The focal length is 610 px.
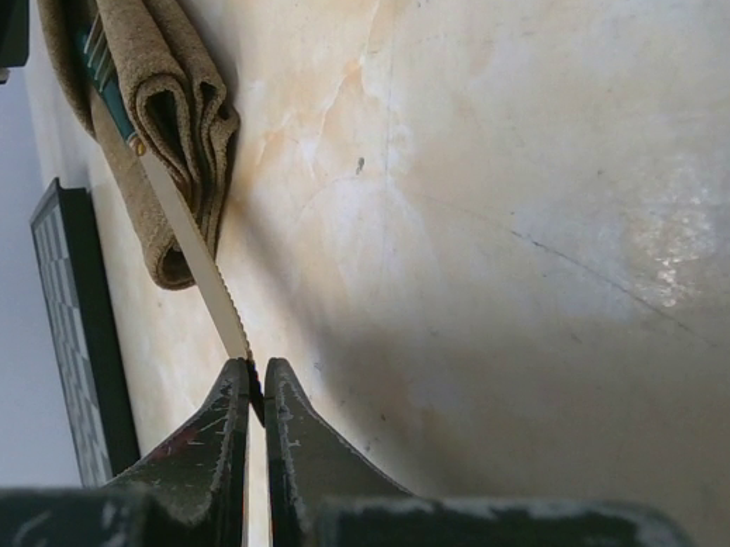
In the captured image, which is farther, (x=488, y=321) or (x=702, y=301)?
(x=488, y=321)

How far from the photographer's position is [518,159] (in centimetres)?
8.8

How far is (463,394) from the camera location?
0.107 metres

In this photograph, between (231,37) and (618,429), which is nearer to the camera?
(618,429)

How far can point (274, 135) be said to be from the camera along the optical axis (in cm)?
14.9

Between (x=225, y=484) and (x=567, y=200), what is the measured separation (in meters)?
0.057

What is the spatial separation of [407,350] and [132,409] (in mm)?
328

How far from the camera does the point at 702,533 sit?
7.5 centimetres

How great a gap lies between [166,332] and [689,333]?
0.245m

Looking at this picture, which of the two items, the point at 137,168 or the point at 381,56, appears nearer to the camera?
the point at 381,56

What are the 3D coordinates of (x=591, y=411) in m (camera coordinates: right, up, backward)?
(0.030, -0.019, -0.086)

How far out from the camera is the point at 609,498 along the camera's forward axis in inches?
3.37

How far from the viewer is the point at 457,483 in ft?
0.369

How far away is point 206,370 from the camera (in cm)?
23.3

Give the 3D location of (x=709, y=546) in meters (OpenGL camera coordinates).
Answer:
(0.039, -0.032, -0.075)

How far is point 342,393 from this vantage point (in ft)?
0.469

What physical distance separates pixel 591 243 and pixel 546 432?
2.9 cm
